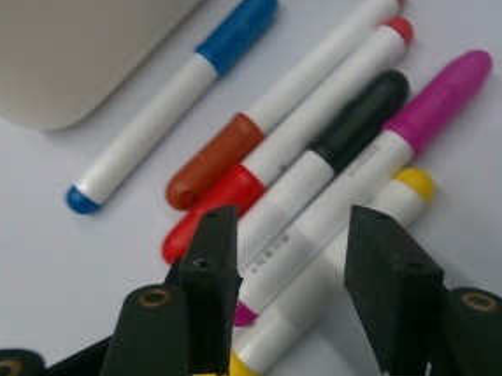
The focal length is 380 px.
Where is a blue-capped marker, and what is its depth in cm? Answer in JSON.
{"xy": [244, 25], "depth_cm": 17.5}
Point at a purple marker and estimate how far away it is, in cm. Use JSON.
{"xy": [425, 115], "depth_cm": 13.9}
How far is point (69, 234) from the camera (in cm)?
17.7
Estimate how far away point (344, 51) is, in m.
0.159
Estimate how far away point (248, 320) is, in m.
0.134
